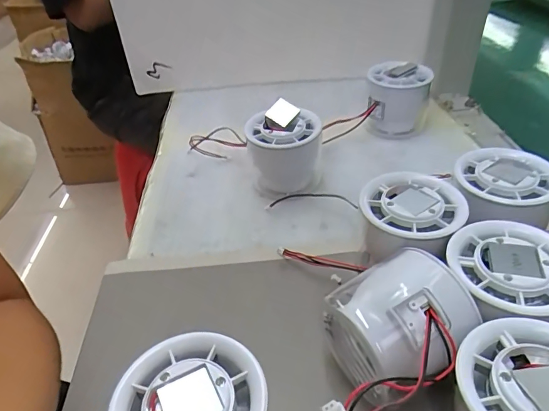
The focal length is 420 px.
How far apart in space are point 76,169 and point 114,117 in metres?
0.83

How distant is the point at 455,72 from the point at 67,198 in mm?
1580

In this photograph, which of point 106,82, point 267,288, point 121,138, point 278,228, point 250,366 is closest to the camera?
point 250,366

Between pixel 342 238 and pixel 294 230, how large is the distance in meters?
0.04

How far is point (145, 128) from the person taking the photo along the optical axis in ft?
2.97

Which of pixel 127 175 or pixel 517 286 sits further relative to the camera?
pixel 127 175

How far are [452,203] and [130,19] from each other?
0.38 m

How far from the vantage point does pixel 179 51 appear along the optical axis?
1.467 ft

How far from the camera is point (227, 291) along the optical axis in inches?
10.68

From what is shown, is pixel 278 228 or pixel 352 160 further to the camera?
pixel 352 160

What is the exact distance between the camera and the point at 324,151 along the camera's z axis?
0.38m

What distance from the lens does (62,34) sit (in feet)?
5.05

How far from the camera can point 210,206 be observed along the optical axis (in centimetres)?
34.2

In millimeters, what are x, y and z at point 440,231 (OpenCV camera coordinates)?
(84, 13, 214)

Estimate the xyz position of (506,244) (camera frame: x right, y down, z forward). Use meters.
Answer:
(0.111, 0.018, 0.201)

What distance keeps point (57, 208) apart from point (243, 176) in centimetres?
167.0

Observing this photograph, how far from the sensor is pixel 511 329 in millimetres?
169

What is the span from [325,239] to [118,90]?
0.73 m

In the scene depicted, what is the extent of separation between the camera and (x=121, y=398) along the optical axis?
0.16 meters

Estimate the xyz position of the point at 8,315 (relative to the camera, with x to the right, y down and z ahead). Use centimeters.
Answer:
(-15.6, 6.4, 24.6)

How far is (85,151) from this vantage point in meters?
1.61

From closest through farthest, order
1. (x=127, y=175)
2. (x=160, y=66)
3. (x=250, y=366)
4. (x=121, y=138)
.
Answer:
(x=250, y=366)
(x=160, y=66)
(x=121, y=138)
(x=127, y=175)

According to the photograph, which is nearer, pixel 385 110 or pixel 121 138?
pixel 385 110
